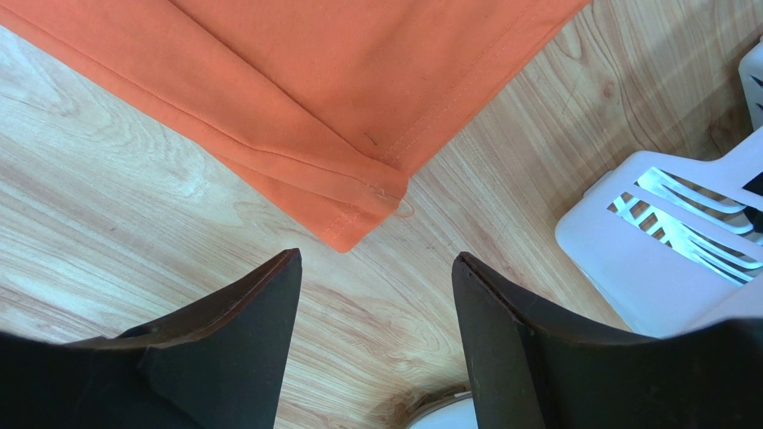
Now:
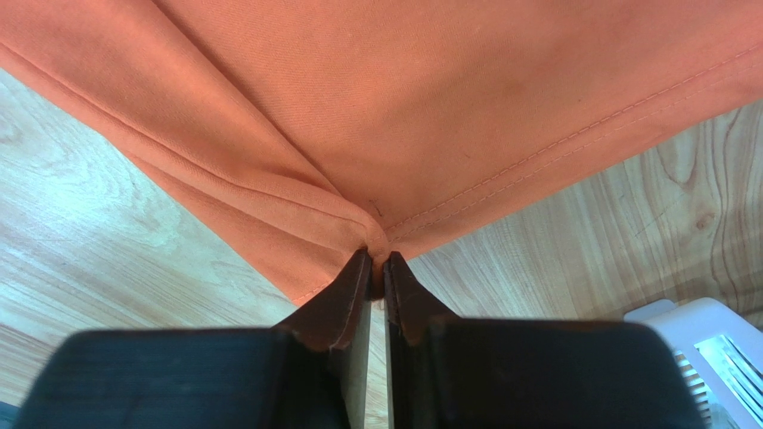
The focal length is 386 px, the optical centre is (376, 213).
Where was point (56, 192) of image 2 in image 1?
[105, 156]
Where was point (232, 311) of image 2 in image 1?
[257, 254]
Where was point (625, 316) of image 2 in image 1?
[583, 194]
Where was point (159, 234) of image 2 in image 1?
[188, 182]
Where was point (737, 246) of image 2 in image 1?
[643, 108]
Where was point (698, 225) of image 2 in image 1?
[606, 94]
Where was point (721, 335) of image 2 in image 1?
[651, 168]
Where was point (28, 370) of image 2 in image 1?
hidden
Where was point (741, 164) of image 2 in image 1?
[613, 34]
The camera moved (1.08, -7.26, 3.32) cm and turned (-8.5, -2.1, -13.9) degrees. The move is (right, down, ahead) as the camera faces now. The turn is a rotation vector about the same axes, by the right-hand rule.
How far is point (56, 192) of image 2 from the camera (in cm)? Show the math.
Match in image 1: (105, 156)
Lens distortion: small
Without the rotation = (105, 156) rotated by (8.5, 2.1, 13.9) degrees = (143, 34)
Disparity in y = 34 - 192 = -158 px
Pixels from centre = 34 - 213 = -179 px
Depth = (focal length · move down - pixels from centre · move ahead) / disparity = (386 · (-7.26) - (-179) · 3.32) / (-158) = (-2802.36 - (-594.28)) / (-158) = -2208.08 / (-158) = 14.0 cm
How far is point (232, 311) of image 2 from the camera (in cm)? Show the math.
Match in image 1: (257, 254)
Lens distortion: small
Without the rotation = (257, 254) rotated by (8.5, 2.1, 13.9) degrees = (273, 169)
Disparity in y = 169 - 311 = -142 px
Pixels from centre = 169 - 213 = -44 px
Depth = (focal length · move down - pixels from centre · move ahead) / disparity = (386 · (-7.26) - (-44) · 3.32) / (-142) = (-2802.36 - (-146.08)) / (-142) = -2656.28 / (-142) = 18.7 cm
